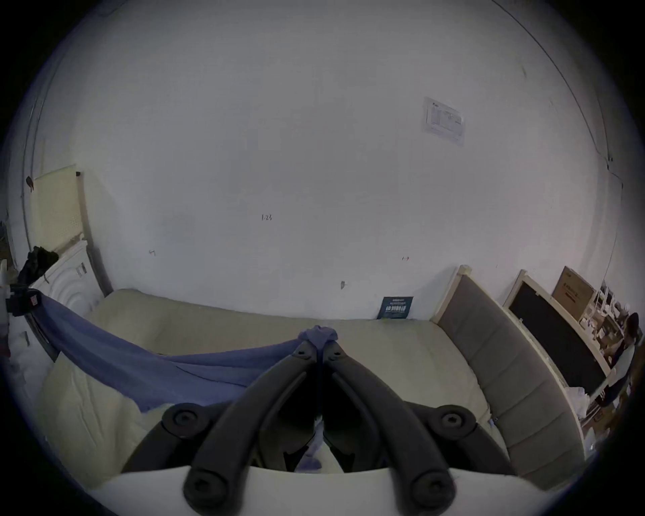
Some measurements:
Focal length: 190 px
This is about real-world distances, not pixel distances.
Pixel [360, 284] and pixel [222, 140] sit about 83.3 cm from each other.
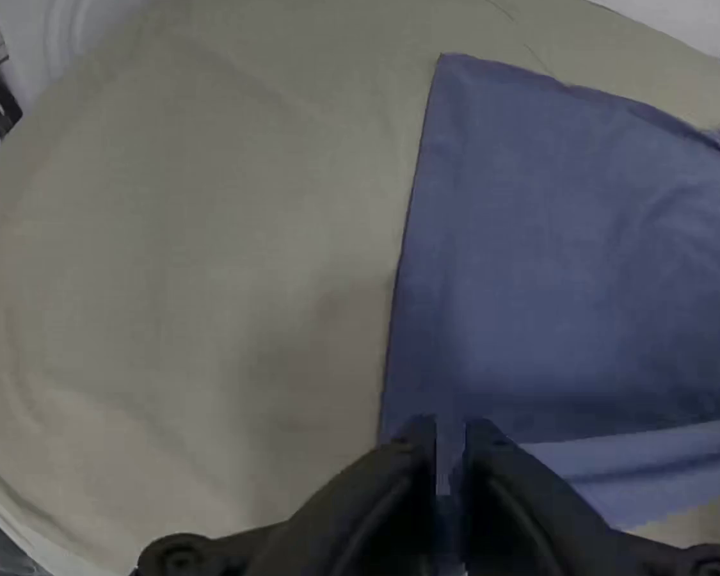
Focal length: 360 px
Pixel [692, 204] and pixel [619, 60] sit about 35.8 cm from each other.
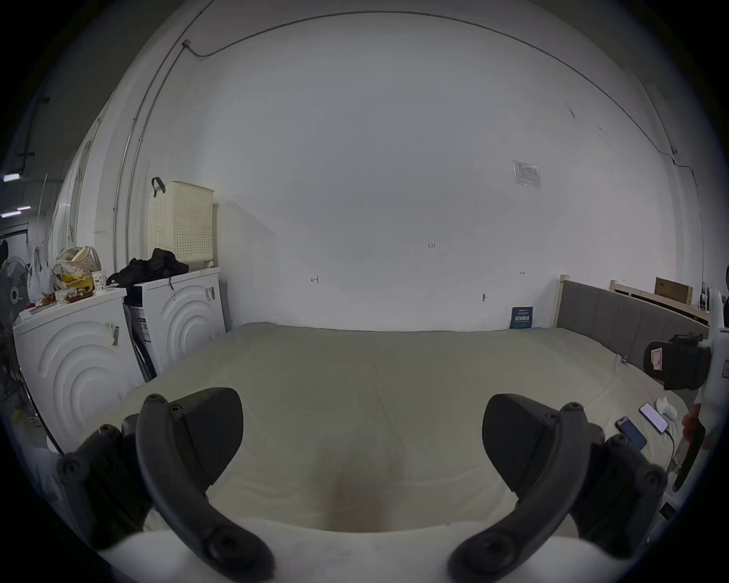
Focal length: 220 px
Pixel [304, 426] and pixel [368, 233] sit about 94.9 cm from each other.
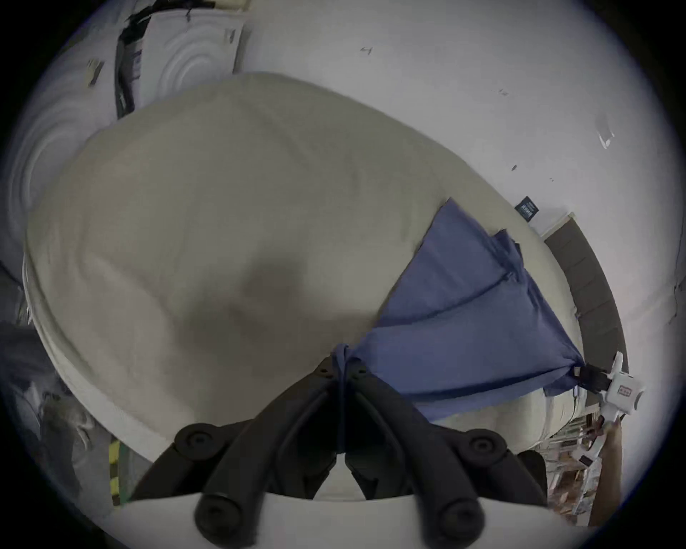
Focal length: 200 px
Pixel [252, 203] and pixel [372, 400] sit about 20.8 cm from each other.
